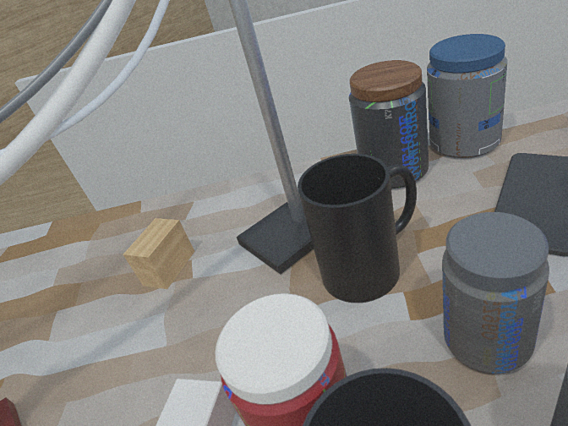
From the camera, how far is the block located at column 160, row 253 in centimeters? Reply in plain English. 44.2cm, roughly.
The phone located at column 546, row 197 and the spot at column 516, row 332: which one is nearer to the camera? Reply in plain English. It looks like the spot at column 516, row 332 is nearer.
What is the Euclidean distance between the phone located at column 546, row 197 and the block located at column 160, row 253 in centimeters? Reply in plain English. My estimate is 38.4cm.
